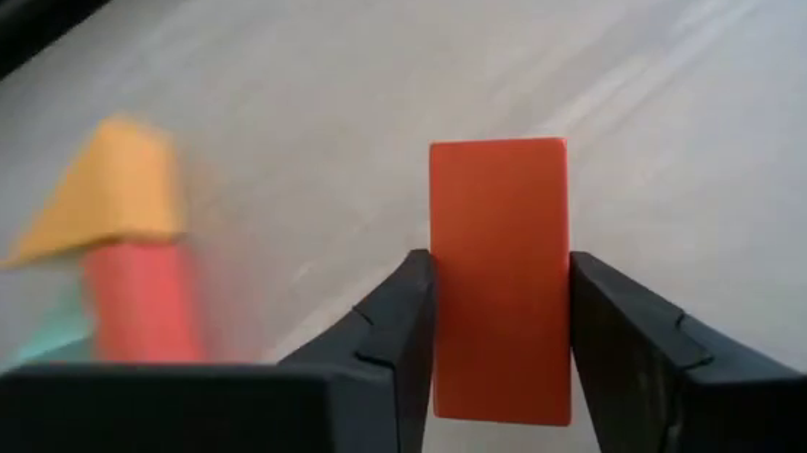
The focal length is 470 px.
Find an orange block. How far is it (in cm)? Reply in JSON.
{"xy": [499, 179], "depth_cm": 10.2}
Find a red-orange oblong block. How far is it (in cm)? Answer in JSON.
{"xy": [140, 276], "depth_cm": 14.8}
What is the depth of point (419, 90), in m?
0.177
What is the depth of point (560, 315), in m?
0.097
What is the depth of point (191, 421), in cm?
3.6
